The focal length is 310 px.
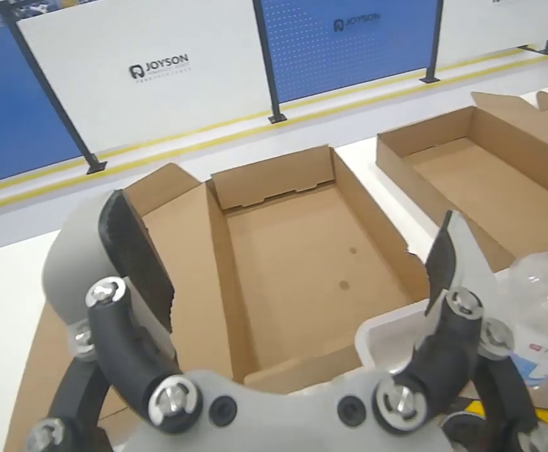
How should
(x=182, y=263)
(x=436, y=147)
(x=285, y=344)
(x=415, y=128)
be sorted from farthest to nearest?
(x=436, y=147), (x=415, y=128), (x=182, y=263), (x=285, y=344)

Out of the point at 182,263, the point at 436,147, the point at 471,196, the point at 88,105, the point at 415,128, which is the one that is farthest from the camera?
the point at 88,105

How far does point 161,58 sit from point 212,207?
203.5cm

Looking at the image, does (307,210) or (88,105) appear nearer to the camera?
(307,210)

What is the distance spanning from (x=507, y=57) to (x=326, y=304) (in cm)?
354.6

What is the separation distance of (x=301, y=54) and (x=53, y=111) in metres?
1.829

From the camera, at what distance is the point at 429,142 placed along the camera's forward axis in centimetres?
55.5

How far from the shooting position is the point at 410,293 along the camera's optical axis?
373 millimetres

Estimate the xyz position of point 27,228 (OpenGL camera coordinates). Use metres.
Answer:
(-1.552, -0.021, -1.936)

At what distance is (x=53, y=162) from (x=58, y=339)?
2.447 m

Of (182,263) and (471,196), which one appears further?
(471,196)

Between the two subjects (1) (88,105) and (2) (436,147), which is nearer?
(2) (436,147)

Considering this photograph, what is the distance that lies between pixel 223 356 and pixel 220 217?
0.816 feet

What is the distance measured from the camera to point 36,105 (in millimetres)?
2010

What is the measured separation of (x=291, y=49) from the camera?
2185 mm

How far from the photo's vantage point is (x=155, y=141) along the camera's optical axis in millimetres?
2446

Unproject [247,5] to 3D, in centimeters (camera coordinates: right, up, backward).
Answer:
(-18.5, 149.1, -192.5)

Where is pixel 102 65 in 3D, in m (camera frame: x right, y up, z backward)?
(-1.155, 1.070, -1.965)

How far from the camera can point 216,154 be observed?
218.7 centimetres

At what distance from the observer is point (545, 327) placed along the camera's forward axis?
0.210 metres

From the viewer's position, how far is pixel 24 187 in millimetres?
2271

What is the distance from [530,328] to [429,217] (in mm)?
255

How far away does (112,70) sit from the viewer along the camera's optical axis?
2.001 meters
